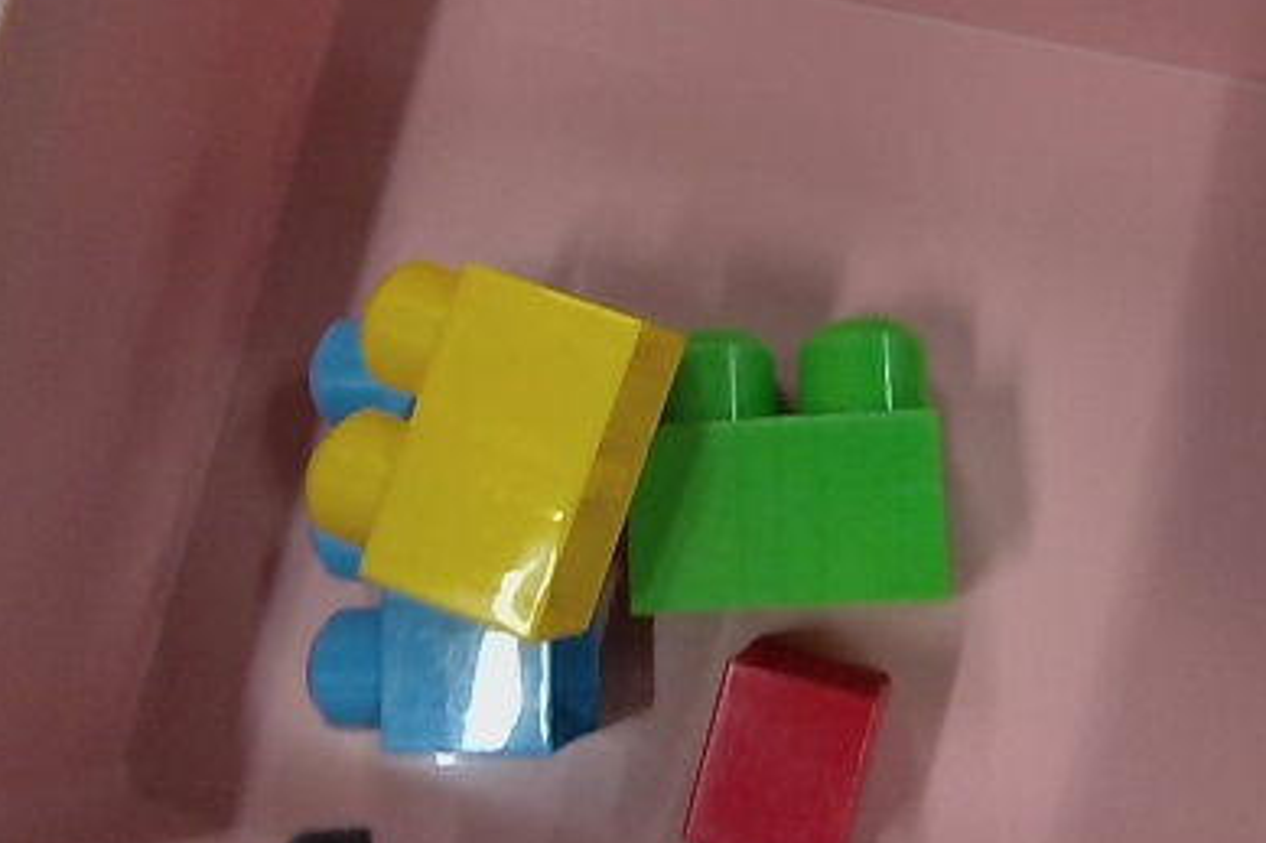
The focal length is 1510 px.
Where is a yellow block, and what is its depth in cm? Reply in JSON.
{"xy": [483, 506], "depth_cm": 27.8}
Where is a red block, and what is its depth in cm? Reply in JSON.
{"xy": [792, 727], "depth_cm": 30.0}
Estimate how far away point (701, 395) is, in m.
0.302
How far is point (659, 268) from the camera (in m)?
0.346
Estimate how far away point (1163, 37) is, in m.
0.314
